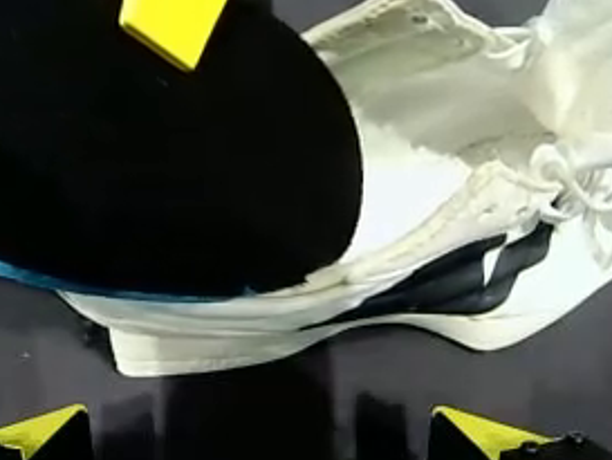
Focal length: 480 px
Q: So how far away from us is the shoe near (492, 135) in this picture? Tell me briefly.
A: The camera is 18.7 centimeters from the shoe near (492, 135).
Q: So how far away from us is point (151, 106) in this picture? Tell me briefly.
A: The camera is 8.6 centimeters from point (151, 106).
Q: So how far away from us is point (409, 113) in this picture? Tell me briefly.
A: The camera is 17.5 centimeters from point (409, 113).
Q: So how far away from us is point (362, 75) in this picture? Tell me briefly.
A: The camera is 14.8 centimeters from point (362, 75).
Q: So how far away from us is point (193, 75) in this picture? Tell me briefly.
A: The camera is 9.5 centimeters from point (193, 75).
